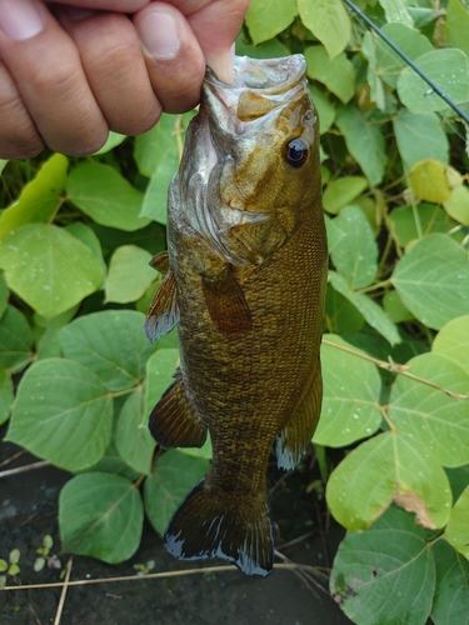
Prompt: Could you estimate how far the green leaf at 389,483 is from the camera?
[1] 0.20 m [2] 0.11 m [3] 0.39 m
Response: [3]

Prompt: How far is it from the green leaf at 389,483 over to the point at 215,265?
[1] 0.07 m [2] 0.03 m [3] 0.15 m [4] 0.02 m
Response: [3]

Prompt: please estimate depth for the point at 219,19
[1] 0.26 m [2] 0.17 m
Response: [1]

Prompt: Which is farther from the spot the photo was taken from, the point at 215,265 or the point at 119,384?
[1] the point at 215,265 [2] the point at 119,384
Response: [2]

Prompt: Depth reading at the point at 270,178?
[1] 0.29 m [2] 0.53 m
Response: [1]

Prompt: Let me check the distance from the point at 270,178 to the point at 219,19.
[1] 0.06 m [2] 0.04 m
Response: [1]

